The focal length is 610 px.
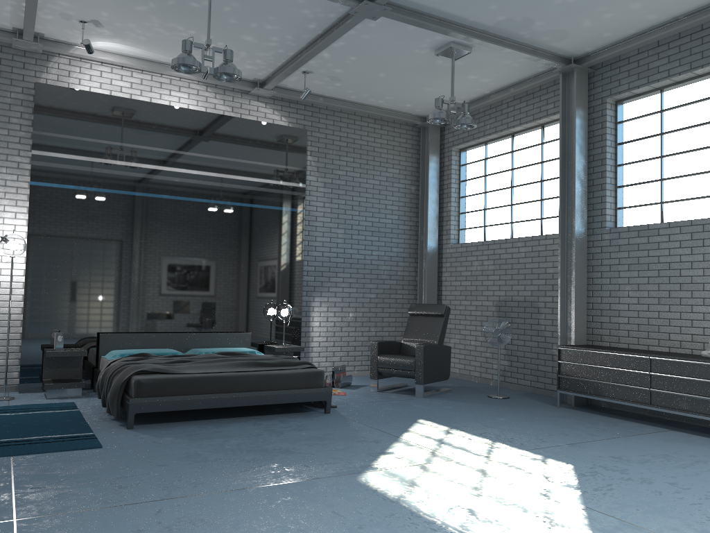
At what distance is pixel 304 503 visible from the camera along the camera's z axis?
3400 millimetres

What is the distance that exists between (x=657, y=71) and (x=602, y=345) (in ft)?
9.88

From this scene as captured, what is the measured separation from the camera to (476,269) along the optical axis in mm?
8859

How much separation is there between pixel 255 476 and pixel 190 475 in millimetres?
407

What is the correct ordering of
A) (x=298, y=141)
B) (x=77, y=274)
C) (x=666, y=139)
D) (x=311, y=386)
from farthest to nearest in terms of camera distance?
(x=298, y=141) → (x=77, y=274) → (x=666, y=139) → (x=311, y=386)

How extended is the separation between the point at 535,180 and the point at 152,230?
4999 millimetres

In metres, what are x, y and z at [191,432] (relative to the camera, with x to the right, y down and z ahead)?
(-1.36, 1.37, 5.10)

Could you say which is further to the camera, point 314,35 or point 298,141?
point 298,141

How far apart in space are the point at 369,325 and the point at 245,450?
4833mm

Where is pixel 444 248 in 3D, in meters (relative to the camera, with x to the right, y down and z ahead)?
(1.38, -0.27, 9.54)

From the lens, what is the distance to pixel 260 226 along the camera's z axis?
8253mm

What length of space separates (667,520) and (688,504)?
0.39 metres

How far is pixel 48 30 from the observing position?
6.79m

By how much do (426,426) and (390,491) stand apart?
6.48 feet

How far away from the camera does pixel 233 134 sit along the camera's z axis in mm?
8108

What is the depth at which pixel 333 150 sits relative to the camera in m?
9.02

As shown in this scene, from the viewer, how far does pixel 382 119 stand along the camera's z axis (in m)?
9.46

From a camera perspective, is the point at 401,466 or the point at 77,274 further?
the point at 77,274

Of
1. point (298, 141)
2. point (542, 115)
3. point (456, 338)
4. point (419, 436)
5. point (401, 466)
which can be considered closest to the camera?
point (401, 466)

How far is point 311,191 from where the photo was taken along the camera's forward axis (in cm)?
882

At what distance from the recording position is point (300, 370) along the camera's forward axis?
602 cm

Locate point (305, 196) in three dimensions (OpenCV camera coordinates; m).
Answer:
(-0.71, -0.99, 8.77)

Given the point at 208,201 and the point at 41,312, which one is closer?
the point at 41,312
